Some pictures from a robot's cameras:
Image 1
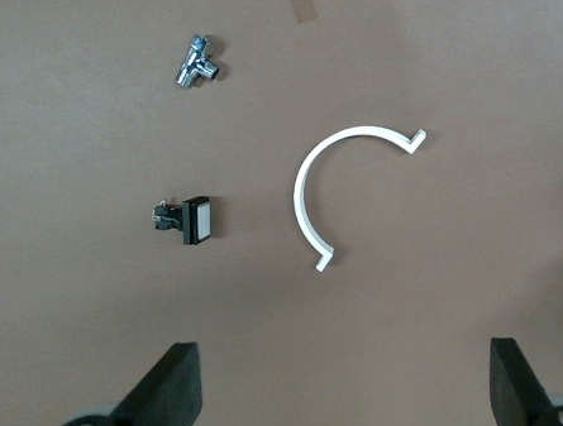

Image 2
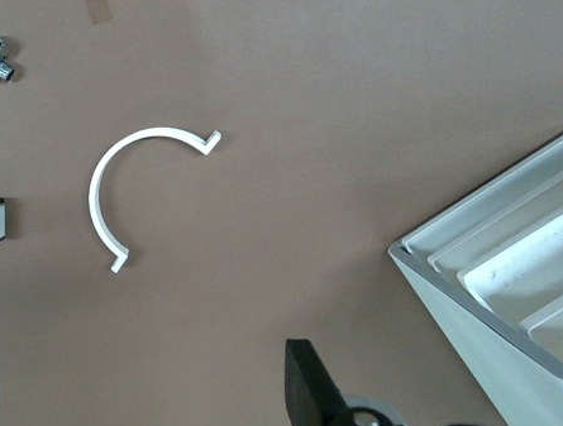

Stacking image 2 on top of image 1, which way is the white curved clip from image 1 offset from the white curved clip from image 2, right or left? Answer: right
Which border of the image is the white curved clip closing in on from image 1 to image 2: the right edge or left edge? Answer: left edge
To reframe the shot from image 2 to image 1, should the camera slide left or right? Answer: left
